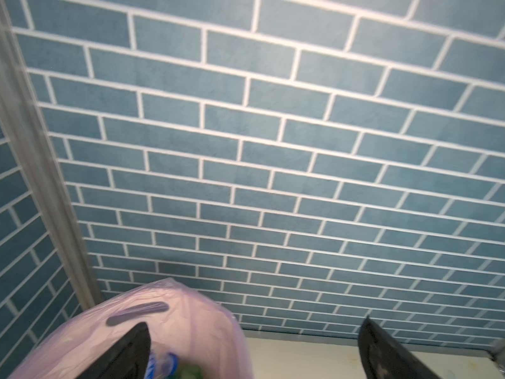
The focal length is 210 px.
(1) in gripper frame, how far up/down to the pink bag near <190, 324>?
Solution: 22.4 cm down.
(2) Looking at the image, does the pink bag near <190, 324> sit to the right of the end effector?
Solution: No.
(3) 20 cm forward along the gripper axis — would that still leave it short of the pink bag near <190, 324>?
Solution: No.
